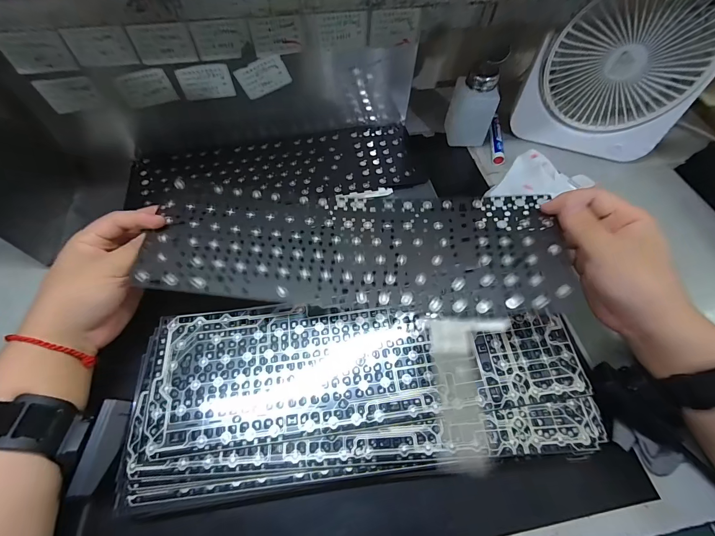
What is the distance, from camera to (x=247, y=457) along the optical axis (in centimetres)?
25.2

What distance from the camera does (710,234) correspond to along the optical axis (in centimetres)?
42.2

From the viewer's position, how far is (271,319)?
30.9 centimetres

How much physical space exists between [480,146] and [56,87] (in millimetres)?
546

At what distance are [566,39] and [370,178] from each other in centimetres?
28.2

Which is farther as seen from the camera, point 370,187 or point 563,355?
point 370,187

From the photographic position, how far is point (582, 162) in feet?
1.706

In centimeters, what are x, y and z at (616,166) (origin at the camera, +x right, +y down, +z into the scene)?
(40.3, -15.7, 50.6)

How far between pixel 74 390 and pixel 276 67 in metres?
0.394

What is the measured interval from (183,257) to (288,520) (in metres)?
0.233

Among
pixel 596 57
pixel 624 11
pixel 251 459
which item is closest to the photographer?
pixel 251 459

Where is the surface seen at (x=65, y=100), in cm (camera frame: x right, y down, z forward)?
(-35.1, -20.1, 39.1)

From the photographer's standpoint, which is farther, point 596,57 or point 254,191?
point 596,57

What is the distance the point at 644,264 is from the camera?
0.818ft

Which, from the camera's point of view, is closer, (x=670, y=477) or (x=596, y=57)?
(x=670, y=477)

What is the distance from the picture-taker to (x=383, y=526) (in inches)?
9.74

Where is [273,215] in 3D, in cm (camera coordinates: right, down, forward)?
(-8.2, -5.1, 31.7)

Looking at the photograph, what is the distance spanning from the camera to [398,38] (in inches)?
15.84

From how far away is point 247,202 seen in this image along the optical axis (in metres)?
0.323

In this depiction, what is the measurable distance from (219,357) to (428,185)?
331 millimetres

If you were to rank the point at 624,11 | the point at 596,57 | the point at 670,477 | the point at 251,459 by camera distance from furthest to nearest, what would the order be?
1. the point at 596,57
2. the point at 624,11
3. the point at 670,477
4. the point at 251,459

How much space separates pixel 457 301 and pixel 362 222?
0.116 meters

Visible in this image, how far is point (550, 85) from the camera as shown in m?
0.437
